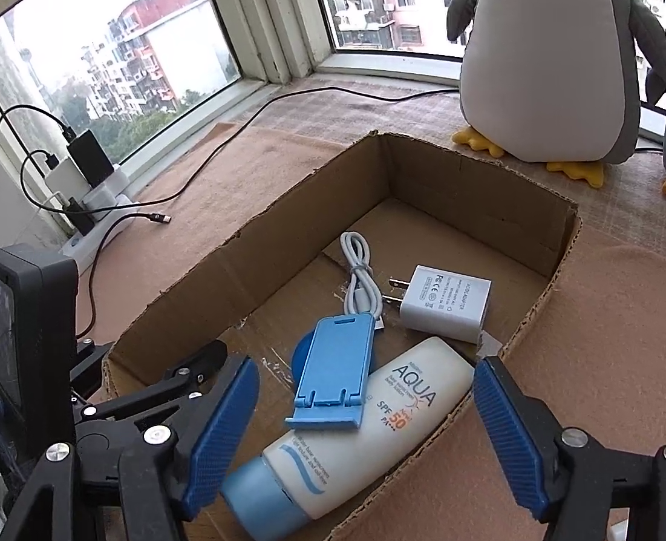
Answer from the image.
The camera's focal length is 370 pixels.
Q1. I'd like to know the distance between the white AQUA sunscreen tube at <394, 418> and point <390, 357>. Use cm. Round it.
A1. Straight-line distance, the white AQUA sunscreen tube at <394, 418> to point <390, 357>: 5 centimeters.

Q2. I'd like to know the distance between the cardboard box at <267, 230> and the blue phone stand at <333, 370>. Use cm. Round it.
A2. Straight-line distance, the cardboard box at <267, 230> to the blue phone stand at <333, 370>: 11 centimeters.

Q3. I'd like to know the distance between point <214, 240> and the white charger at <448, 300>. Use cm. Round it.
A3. Straight-line distance, point <214, 240> to the white charger at <448, 300>: 23 centimeters.

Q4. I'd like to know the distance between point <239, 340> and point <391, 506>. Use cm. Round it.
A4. Straight-line distance, point <239, 340> to point <391, 506>: 15 centimeters.

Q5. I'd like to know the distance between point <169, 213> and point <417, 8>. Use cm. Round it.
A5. Straight-line distance, point <169, 213> to point <417, 8>: 41 centimeters.

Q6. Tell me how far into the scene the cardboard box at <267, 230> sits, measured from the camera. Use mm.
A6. Along the camera's viewing axis, the cardboard box at <267, 230> is 250 millimeters out.

